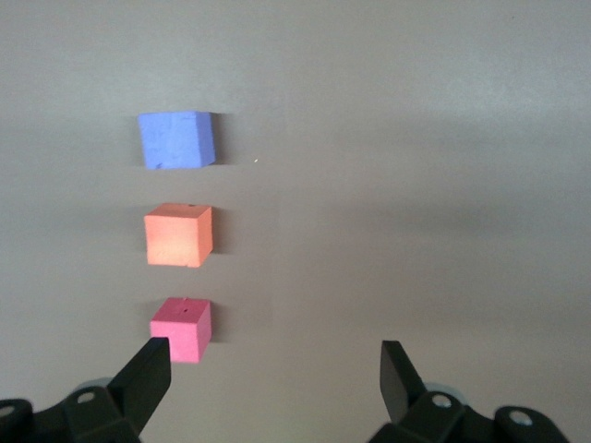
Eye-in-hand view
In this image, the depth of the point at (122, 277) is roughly 495 mm.
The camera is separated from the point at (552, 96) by 402 mm.
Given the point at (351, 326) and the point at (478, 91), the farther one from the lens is the point at (351, 326).
